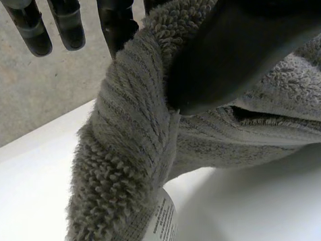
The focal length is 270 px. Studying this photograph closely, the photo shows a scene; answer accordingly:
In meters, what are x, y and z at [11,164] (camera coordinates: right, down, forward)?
(-0.298, 0.089, 0.517)

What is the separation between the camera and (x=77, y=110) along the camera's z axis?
2.249 ft

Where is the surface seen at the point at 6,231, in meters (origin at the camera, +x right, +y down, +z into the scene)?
(-0.198, 0.143, 0.330)

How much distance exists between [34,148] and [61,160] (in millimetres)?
142

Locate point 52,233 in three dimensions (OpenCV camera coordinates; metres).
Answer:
(-0.124, 0.129, 0.296)

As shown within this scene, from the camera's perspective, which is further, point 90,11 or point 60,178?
point 90,11

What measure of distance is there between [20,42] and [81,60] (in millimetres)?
144

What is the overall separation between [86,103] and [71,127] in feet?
0.447

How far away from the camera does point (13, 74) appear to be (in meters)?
0.628

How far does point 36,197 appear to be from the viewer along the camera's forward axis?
373 millimetres

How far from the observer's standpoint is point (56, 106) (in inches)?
26.99

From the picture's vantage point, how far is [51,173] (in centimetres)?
42.0

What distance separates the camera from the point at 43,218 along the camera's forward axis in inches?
12.73

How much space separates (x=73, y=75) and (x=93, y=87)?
6.1cm

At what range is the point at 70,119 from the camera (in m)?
0.638

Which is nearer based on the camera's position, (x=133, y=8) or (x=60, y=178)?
(x=60, y=178)

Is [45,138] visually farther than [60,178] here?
Yes

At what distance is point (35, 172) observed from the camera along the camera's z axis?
0.447 metres

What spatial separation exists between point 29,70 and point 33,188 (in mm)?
354

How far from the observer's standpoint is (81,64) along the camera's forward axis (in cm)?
68.0

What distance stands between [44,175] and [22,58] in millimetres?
346
